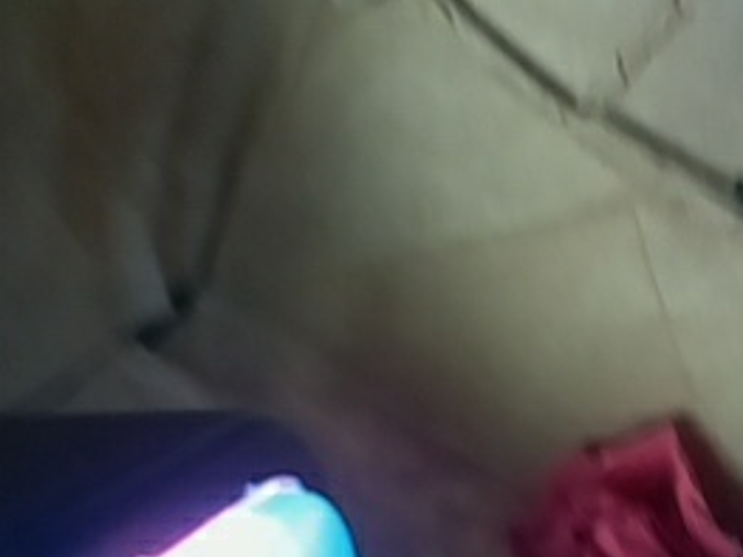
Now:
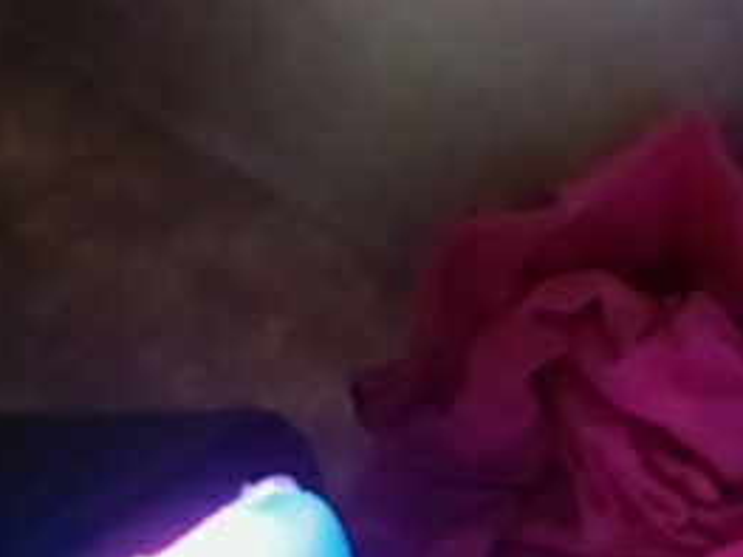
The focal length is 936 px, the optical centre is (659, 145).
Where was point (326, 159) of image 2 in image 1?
[500, 447]
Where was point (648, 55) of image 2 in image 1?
[650, 402]
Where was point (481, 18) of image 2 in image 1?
[572, 385]
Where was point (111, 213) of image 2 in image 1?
[398, 477]
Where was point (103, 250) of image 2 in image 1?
[395, 496]
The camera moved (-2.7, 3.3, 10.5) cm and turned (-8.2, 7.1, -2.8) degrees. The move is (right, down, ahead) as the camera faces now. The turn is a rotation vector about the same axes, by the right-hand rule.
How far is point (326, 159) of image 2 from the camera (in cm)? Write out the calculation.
In image 1: (500, 447)
Lens distortion: small
Without the rotation = (500, 447) rotated by (8.2, -7.1, 2.8) degrees = (374, 300)
Disparity in y = 300 - 159 = 141 px
Pixels from centre = 300 - 145 = 155 px
Depth = (focal length * move down - pixels from centre * move ahead) / disparity = (936 * 3.3 - 155 * 10.5) / 141 = (3088.8 - 1627.5) / 141 = 1461.3 / 141 = 10.4 cm
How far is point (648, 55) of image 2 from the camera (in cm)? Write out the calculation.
In image 1: (650, 402)
Lens distortion: small
Without the rotation = (650, 402) rotated by (8.2, -7.1, 2.8) degrees = (526, 261)
Disparity in y = 261 - 55 = 206 px
Pixels from centre = 261 - 145 = 116 px
Depth = (focal length * move down - pixels from centre * move ahead) / disparity = (936 * 3.3 - 116 * 10.5) / 206 = (3088.8 - 1218) / 206 = 1870.8 / 206 = 9.1 cm
